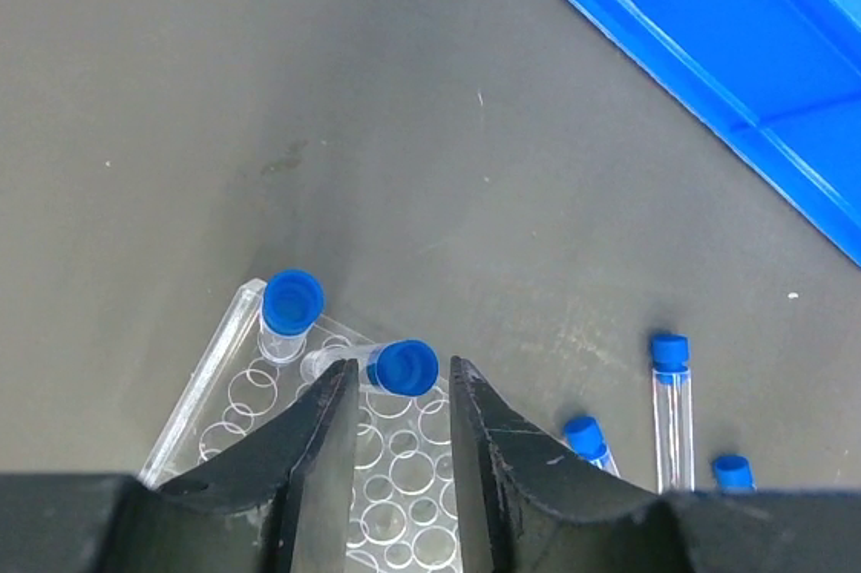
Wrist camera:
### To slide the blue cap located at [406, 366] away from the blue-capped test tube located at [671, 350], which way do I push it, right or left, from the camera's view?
Left.

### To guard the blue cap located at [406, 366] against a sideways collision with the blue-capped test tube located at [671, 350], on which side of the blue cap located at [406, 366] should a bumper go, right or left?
Right.

